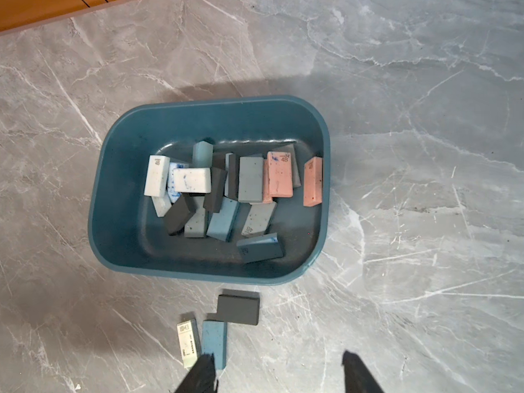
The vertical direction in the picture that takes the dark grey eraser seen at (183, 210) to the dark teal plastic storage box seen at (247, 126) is up.
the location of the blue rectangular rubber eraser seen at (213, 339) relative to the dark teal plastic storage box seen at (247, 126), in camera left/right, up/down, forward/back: 0.03m left, 0.21m down and 0.02m back
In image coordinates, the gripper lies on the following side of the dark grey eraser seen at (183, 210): right.
